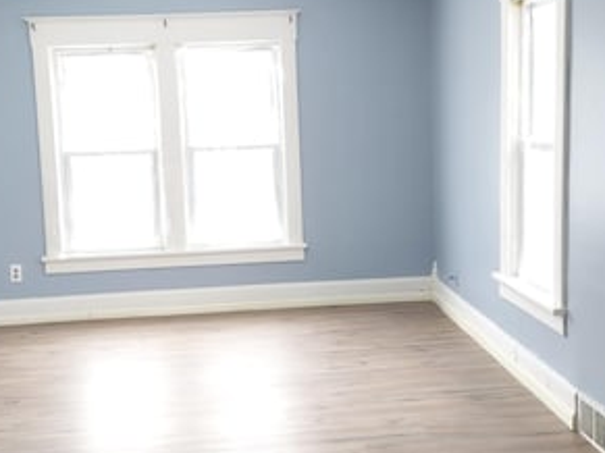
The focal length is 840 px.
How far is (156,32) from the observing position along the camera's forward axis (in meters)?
5.56

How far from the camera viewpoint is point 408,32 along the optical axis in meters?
5.78

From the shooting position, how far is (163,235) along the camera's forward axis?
586cm

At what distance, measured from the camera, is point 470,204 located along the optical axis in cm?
504

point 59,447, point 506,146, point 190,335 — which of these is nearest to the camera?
point 59,447

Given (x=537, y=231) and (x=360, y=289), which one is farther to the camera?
(x=360, y=289)

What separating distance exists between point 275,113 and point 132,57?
3.40 ft

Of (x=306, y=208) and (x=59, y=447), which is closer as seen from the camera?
(x=59, y=447)

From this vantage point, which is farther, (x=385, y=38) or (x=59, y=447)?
(x=385, y=38)

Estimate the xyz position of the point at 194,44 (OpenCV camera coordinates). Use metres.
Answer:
(-0.72, -1.22, 5.62)

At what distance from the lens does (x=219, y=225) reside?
5.93 metres

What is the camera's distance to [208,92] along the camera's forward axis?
5730 mm

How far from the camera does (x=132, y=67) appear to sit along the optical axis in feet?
18.6

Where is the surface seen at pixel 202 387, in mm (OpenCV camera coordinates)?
(-502, 811, 4284)

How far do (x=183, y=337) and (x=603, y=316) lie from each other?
2767 mm

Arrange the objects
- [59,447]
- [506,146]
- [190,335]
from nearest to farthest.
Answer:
[59,447]
[506,146]
[190,335]

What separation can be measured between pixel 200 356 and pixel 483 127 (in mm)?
2054

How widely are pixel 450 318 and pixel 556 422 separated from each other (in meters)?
1.82

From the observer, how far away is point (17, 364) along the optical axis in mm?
4832

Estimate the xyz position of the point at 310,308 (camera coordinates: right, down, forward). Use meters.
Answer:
(0.06, 0.57, 5.93)

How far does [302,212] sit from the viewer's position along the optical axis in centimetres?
591

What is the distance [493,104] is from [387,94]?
144cm

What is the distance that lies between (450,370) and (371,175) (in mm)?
1856
